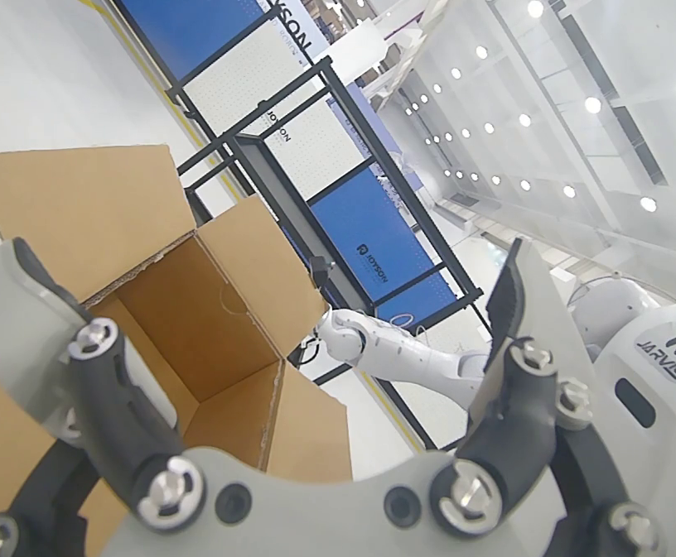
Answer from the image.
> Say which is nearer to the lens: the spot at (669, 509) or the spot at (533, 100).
Depth-wise, of the spot at (669, 509) and the spot at (533, 100), the nearer is the spot at (669, 509).
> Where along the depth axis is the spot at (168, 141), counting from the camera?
In this image, the depth of the spot at (168, 141) is roughly 2.55 m.
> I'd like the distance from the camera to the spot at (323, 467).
The spot at (323, 467) appears at a camera distance of 0.48 m.
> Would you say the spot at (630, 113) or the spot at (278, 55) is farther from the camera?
Of the spot at (630, 113) and the spot at (278, 55), the one with the larger depth is the spot at (630, 113).
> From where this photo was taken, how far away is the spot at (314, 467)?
The camera depth at the spot at (314, 467) is 0.47 m.
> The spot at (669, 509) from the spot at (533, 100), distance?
Measured point to point, the spot at (669, 509) and the spot at (533, 100) are 6.42 m apart.
